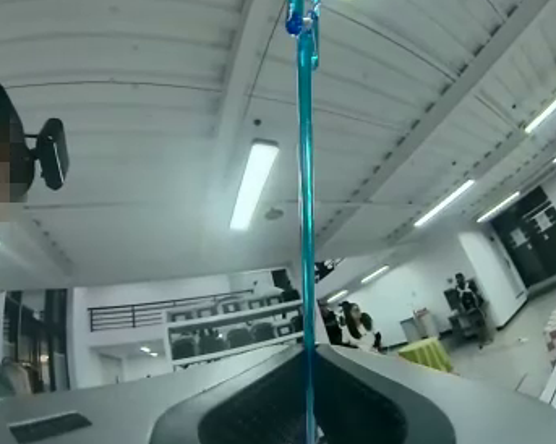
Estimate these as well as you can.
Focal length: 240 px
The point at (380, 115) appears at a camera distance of 2.12 m.
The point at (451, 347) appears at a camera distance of 4.25 m.
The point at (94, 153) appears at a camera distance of 1.77 m.
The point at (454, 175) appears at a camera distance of 3.46 m.
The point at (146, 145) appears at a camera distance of 1.86 m.
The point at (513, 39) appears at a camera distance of 1.20 m.
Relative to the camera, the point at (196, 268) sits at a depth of 4.04 m.
